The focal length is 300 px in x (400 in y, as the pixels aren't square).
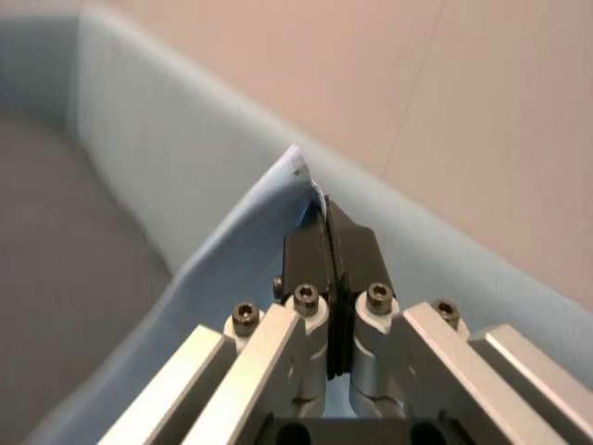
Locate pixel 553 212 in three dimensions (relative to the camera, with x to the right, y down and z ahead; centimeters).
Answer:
(37.3, -1.3, 42.7)

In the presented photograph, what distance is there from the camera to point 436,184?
0.520 metres

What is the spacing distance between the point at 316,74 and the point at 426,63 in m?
0.228

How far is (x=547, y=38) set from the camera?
16.72 inches

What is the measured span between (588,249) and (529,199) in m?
0.083

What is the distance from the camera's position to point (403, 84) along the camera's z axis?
0.549 metres

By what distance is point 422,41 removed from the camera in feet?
1.725

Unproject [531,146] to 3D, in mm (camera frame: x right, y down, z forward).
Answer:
(352, -87, 440)

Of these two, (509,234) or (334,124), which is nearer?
(509,234)

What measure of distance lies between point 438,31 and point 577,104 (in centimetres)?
21.3

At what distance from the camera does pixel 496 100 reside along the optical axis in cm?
46.5

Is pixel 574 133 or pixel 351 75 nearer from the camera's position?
pixel 574 133

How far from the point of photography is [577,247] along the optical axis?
1.349 feet

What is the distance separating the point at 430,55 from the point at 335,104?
0.189m

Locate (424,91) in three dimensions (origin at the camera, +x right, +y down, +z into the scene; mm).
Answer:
(231, -176, 528)

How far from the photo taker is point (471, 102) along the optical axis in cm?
48.6

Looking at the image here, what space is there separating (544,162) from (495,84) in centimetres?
11.3

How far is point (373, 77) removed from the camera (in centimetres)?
58.2

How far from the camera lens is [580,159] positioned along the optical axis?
0.408m

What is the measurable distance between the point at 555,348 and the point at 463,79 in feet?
1.058
